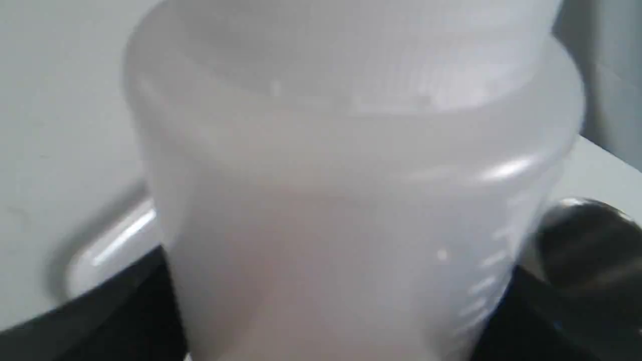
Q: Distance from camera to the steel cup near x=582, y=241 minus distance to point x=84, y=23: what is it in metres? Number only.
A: -0.136
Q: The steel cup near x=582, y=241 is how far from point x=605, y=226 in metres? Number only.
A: 0.020
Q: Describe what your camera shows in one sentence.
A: A blurry, whitish, translucent cup-like object fills the middle of the view, with black gripper parts at the bottom, a shiny metallic round container on the right and a pale round-cornered object on the left, over a light surface.
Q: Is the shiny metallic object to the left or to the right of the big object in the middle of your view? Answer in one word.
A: Right
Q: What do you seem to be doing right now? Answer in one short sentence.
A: I seem to be holding or picking up a whitish, cup-like object.
